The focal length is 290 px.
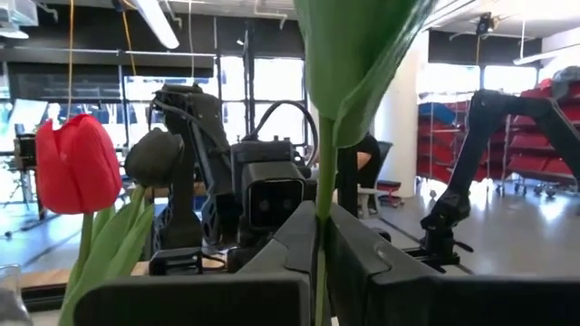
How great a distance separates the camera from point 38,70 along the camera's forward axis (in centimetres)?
374.7

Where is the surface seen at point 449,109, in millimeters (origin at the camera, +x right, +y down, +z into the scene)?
(2425, -884, 4533)

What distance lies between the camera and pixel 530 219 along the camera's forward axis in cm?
324.8

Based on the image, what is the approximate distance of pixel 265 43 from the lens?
4470 millimetres

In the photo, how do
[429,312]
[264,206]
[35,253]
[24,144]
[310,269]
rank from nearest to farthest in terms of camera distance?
[429,312] < [310,269] < [264,206] < [35,253] < [24,144]

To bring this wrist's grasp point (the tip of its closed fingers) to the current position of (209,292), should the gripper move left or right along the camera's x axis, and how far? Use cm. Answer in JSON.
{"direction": "left", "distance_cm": 2.0}

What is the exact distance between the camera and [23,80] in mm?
3726

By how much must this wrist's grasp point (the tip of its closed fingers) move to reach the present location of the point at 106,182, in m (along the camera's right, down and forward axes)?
(-0.097, -0.011, 0.026)

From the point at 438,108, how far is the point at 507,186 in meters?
1.484

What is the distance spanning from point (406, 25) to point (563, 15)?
19.270 feet

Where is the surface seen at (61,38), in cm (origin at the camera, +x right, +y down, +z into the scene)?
(-300.0, -165.1, 375.4)

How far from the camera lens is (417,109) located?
4.630 metres

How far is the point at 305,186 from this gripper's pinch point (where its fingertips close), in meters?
0.142

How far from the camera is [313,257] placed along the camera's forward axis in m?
0.068

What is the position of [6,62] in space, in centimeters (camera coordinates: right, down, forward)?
(-360.5, -131.1, 366.7)

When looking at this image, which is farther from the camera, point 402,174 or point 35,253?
point 402,174

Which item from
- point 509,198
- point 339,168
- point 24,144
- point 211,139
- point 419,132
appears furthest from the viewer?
point 419,132

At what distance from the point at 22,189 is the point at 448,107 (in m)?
6.244

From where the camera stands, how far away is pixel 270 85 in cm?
442.9

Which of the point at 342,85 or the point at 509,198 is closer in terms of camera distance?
the point at 342,85

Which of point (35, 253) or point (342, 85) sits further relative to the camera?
point (35, 253)

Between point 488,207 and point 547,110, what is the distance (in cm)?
371.0

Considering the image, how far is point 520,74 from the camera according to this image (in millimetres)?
4644

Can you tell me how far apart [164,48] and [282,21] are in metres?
1.785

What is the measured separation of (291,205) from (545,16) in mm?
5716

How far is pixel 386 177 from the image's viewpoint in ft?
15.374

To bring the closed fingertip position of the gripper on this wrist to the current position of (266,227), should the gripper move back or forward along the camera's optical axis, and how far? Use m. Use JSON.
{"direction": "forward", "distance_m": 0.141}
